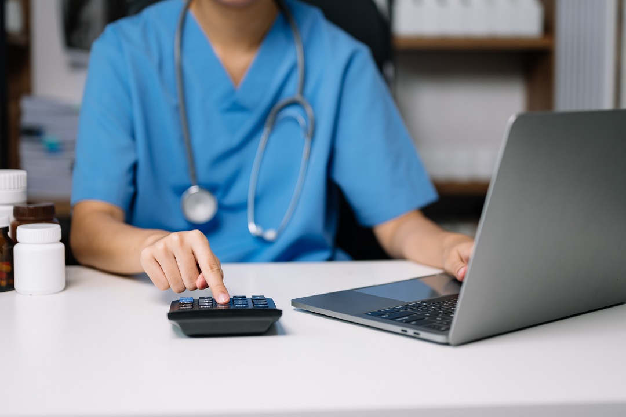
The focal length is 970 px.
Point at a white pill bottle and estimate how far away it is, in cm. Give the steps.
Location: (39, 259)
Opposite edges: (39, 223), (39, 294)
Apparent size = 294 − 223 = 71 px
Physical size ≈ 8.5 cm
Distance = focal length × physical size ÷ apparent size = 970 × 8.5 ÷ 71 = 116.1 cm
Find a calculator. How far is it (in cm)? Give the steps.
Location: (224, 315)
Opposite edges: (167, 316), (281, 314)
Apparent size = √((281 − 167)² + (316 − 314)²) = 114 px
Physical size ≈ 11.8 cm
Distance = focal length × physical size ÷ apparent size = 970 × 11.8 ÷ 114 = 100.4 cm
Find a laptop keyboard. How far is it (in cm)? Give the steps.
Location: (421, 314)
Opposite edges: (364, 314), (453, 314)
Apparent size = 453 − 364 = 89 px
Physical size ≈ 9.6 cm
Distance = focal length × physical size ÷ apparent size = 970 × 9.6 ÷ 89 = 104.6 cm
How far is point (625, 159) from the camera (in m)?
1.017
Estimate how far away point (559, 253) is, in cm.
99.3
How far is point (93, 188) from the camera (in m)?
1.461
